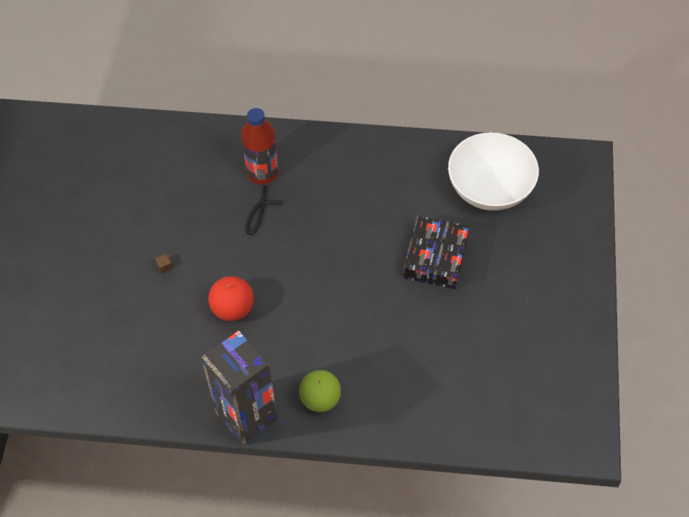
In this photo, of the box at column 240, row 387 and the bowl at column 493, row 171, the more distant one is the bowl.
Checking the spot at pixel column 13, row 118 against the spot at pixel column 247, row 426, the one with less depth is the spot at pixel column 247, row 426.
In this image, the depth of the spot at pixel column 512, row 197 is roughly 212 cm.
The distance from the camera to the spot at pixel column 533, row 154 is 211 cm.
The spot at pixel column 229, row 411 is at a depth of 181 cm.
